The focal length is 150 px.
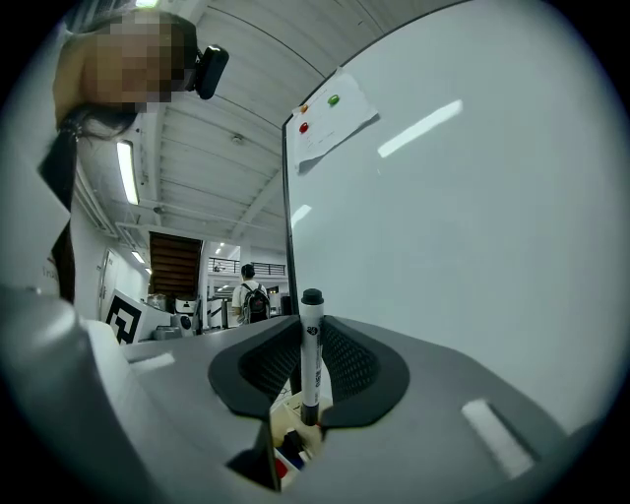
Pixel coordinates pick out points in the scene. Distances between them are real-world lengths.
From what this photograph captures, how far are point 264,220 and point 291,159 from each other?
286.4cm

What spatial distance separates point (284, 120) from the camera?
1243 mm

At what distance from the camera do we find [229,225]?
294.8 cm

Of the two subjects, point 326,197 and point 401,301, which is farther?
point 326,197

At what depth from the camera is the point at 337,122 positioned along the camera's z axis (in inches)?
8.92

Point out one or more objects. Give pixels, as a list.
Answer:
- white marker [311, 356]
- small beige box [291, 445]

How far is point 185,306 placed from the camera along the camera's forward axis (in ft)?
8.180

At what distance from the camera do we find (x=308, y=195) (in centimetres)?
25.9

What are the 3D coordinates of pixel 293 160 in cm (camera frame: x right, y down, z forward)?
(-5.2, -20.7, 31.9)

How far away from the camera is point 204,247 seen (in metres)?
2.916

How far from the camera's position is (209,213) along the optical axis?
7.838 ft

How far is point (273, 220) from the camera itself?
9.933 ft

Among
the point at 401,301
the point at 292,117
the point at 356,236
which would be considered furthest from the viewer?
the point at 292,117

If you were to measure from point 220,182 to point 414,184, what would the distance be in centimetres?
244.7

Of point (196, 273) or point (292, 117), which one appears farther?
point (196, 273)

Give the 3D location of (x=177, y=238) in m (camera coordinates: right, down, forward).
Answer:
(-3.257, -0.236, 2.757)

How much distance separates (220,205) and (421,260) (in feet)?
9.491

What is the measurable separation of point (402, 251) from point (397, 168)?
0.318 ft
